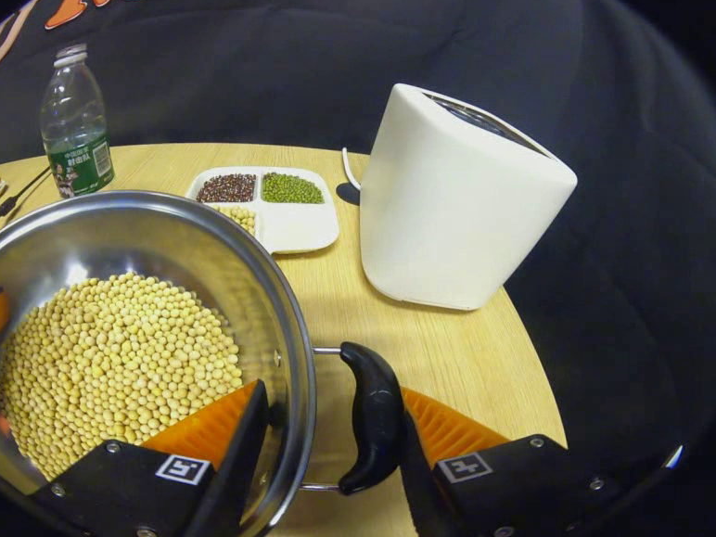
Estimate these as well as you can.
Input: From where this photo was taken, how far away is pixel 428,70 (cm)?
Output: 43.6 cm
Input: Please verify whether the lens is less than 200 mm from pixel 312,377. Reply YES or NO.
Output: YES
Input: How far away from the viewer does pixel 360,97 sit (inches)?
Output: 18.6 in
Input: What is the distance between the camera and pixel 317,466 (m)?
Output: 0.135 m
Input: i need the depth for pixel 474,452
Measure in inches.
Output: 2.7 in
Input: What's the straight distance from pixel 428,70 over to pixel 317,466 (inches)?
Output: 25.6 in
